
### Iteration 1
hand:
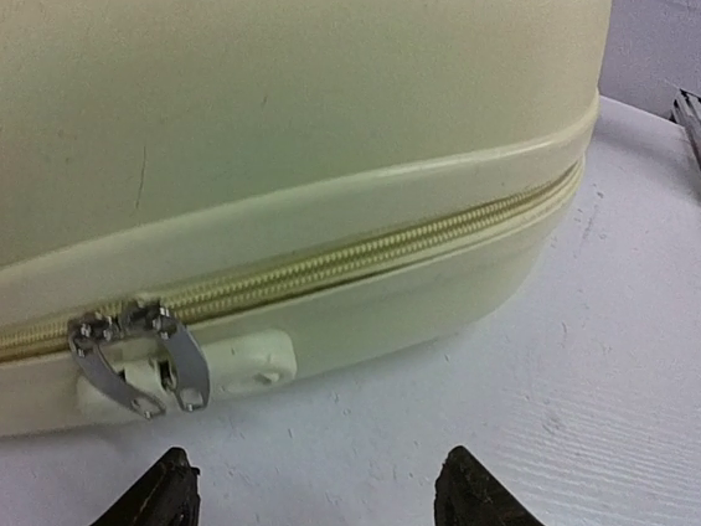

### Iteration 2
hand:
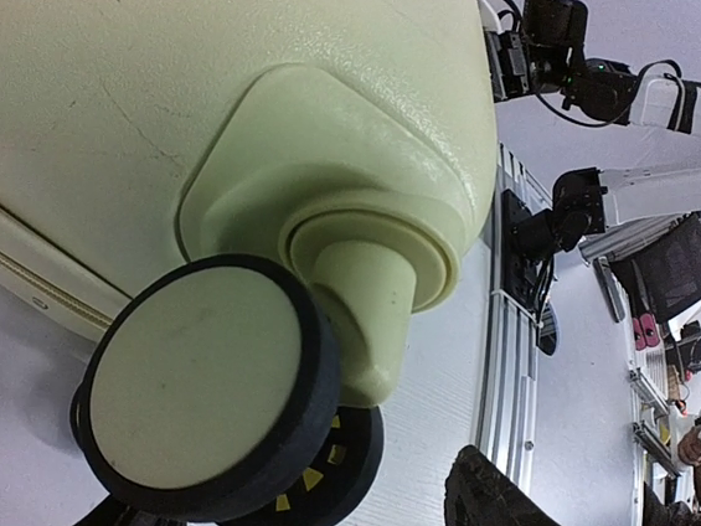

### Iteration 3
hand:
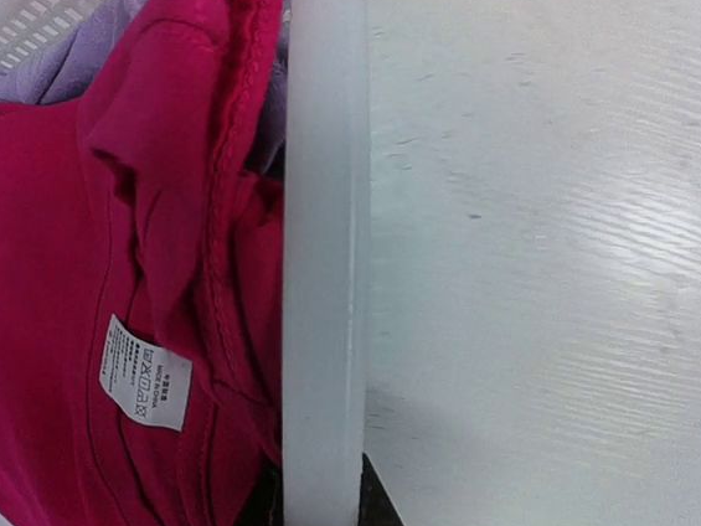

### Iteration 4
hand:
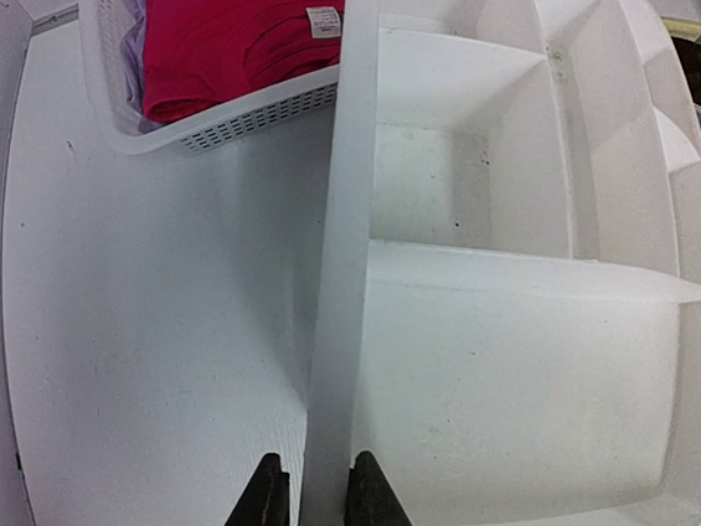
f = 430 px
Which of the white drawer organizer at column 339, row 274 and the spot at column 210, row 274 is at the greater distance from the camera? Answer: The spot at column 210, row 274 lies farther out.
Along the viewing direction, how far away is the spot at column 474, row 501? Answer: Maybe 0.138 m.
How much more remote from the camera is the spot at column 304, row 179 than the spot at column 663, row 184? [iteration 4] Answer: Around 0.215 m deeper.
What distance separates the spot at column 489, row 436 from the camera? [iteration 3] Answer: Estimated at 0.153 m.
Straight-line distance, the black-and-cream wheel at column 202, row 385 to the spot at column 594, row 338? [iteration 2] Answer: 0.779 m
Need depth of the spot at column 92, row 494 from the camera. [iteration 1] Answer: That's 0.169 m.
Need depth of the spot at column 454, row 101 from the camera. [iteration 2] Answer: Around 0.105 m.
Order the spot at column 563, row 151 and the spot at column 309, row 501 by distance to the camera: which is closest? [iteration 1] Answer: Pretty sure it's the spot at column 563, row 151.
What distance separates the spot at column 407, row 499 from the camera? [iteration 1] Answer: About 0.175 m.
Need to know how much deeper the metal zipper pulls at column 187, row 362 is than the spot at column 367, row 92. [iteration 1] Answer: Approximately 0.021 m.
